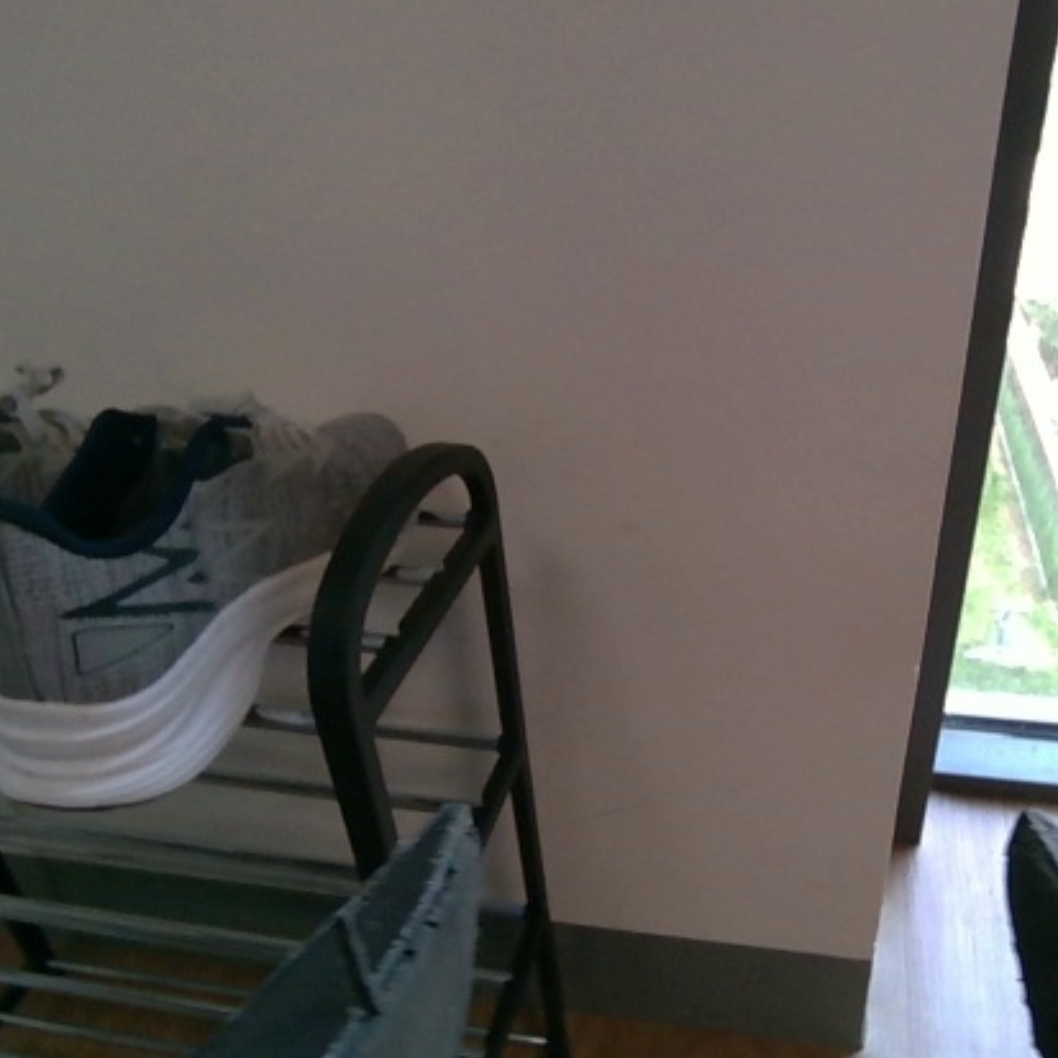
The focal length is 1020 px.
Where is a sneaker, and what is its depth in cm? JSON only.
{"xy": [131, 598], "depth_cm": 34.3}
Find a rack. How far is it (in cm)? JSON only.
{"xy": [57, 954], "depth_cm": 87.7}
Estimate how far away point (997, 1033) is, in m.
0.852
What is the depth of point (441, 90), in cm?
47.9
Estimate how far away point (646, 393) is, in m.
0.541
